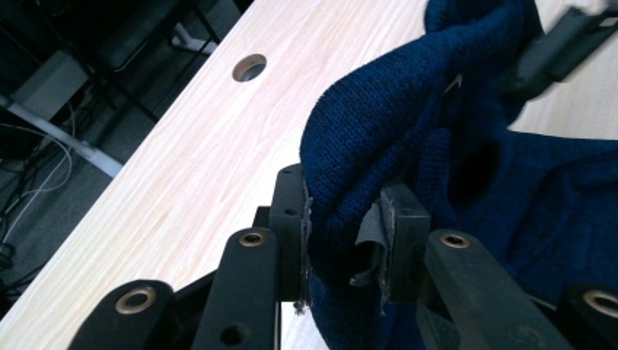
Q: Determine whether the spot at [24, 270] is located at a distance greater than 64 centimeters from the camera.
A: yes
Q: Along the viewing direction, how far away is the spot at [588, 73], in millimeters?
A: ~259 millimeters
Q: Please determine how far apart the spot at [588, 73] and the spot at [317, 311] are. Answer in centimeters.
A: ~30.2 centimeters
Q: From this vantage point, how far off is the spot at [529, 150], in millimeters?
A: ~230 millimeters
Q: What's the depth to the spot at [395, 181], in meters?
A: ~0.094 meters
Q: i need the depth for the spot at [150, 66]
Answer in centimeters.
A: ~173.3 centimeters
